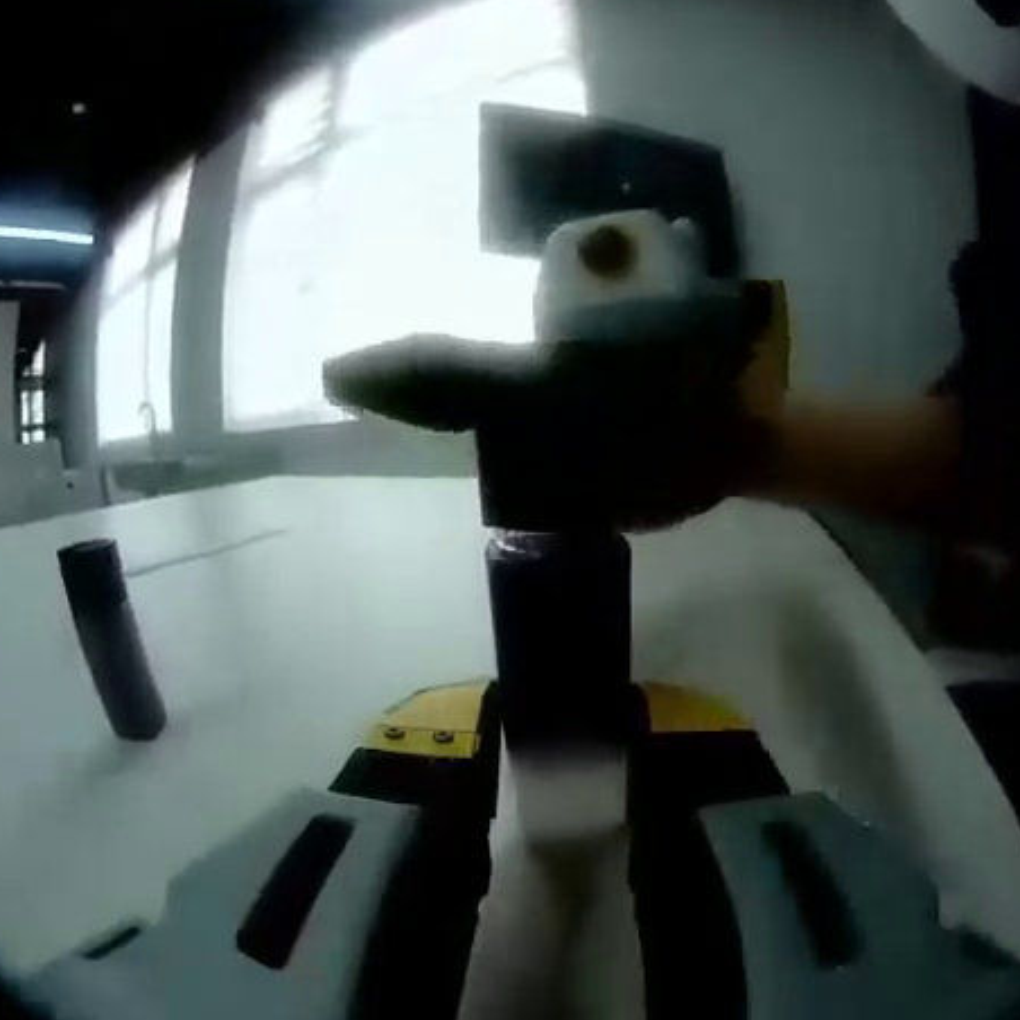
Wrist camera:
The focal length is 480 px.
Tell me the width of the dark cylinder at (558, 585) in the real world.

3.0cm

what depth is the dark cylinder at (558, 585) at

9.6cm

